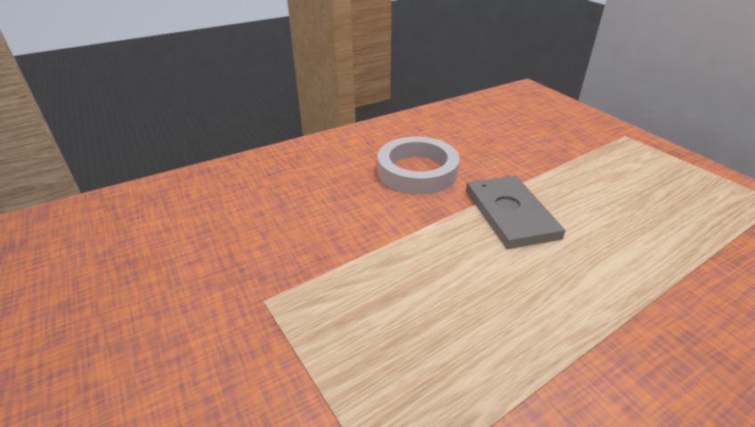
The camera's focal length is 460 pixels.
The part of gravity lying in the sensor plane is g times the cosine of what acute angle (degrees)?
38
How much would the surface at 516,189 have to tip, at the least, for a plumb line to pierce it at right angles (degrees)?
0
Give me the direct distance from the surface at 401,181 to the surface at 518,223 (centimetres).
14.9
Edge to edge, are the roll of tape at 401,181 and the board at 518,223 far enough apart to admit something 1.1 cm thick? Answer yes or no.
Yes
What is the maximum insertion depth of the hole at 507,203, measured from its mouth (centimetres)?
0.5
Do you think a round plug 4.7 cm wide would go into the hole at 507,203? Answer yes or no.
No
